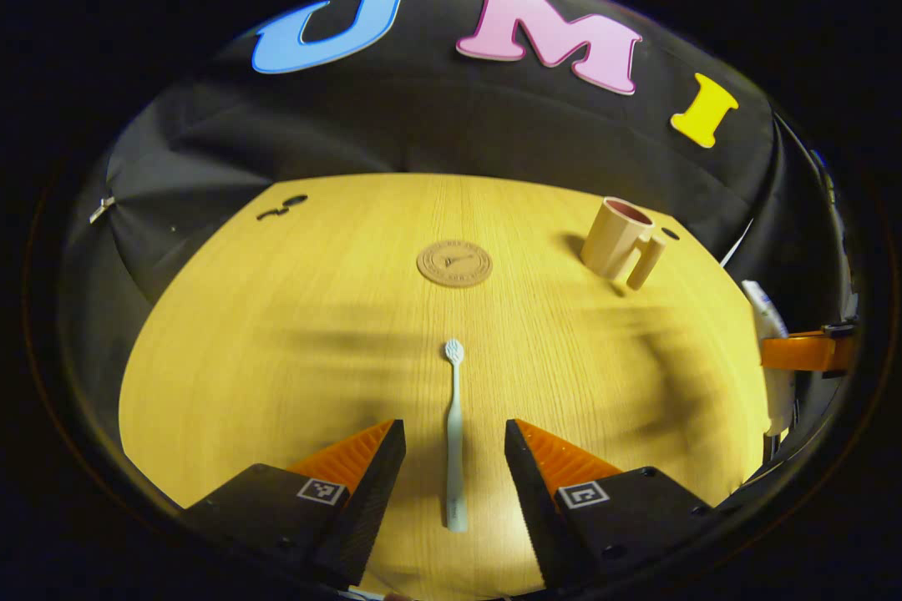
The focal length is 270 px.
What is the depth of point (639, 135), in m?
0.35
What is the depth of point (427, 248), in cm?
31.8
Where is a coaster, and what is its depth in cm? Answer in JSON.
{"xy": [453, 263], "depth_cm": 30.4}
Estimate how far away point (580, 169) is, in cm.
48.2
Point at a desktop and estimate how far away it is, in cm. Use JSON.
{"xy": [276, 351], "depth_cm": 20.3}
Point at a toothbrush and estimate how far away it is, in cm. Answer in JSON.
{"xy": [454, 434], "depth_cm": 17.3}
